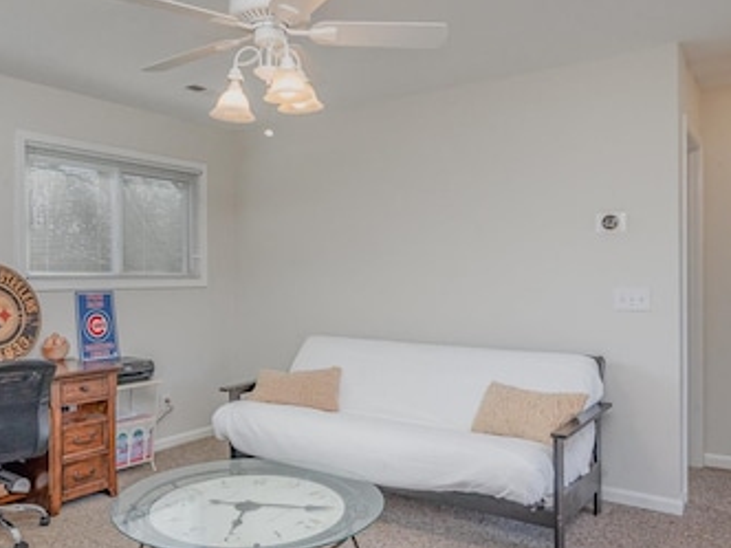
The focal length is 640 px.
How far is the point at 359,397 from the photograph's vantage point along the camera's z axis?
392 centimetres

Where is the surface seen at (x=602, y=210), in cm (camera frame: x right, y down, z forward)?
(128, -34, 379)

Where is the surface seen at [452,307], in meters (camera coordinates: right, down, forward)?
(0.53, 0.22, 4.24)

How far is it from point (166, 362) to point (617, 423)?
9.69 ft

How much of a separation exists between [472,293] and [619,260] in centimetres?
86

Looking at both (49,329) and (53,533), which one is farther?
(49,329)

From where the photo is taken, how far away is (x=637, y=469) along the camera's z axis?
12.1ft

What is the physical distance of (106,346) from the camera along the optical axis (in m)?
4.03

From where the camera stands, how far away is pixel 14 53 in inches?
126

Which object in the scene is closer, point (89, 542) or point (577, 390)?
point (89, 542)

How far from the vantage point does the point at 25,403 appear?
9.53 feet

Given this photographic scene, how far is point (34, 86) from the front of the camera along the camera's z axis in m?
3.71

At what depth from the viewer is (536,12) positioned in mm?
3062

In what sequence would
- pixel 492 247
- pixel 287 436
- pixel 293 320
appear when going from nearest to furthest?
pixel 287 436 < pixel 492 247 < pixel 293 320

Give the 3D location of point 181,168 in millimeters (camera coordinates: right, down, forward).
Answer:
(-1399, -789, 4706)

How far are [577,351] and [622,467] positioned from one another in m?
0.68

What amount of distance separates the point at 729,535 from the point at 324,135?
134 inches

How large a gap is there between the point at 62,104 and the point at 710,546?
4267mm

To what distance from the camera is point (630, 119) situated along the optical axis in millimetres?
3704

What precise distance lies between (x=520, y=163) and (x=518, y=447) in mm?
1790

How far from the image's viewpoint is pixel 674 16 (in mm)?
3212

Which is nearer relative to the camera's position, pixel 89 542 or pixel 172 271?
pixel 89 542

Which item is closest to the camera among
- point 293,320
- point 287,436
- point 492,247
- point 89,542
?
point 89,542
